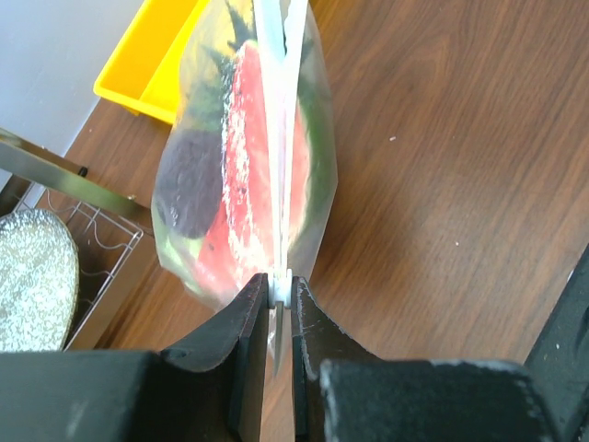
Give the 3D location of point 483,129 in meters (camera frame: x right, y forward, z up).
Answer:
(0.146, 0.284, 0.075)

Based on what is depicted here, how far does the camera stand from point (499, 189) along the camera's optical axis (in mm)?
265

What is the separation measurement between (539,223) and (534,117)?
8.5 cm

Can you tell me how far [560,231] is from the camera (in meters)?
0.238

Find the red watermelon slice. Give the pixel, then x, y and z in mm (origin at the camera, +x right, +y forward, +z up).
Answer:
[241,174], at (-29, 175, 24)

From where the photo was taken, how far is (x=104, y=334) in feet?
1.357

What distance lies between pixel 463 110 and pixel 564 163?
8.6 cm

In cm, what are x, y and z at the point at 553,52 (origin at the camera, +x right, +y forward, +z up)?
(19.8, 27.8, 13.5)

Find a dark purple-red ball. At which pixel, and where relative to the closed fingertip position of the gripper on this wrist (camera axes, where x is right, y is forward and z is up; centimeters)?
[192,182], offset (-5.3, 5.4, 4.8)

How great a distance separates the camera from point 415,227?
11.21 inches

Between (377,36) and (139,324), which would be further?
(139,324)

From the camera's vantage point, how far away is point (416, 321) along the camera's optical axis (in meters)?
0.262

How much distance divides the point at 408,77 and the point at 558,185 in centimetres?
16.1

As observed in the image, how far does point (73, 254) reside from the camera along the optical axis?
16.20 inches

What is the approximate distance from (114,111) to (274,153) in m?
0.543

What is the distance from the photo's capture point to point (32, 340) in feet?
1.308

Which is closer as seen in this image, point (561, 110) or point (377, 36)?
point (561, 110)

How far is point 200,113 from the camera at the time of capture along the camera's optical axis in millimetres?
207

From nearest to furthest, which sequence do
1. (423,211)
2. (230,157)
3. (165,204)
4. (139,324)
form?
1. (230,157)
2. (165,204)
3. (423,211)
4. (139,324)
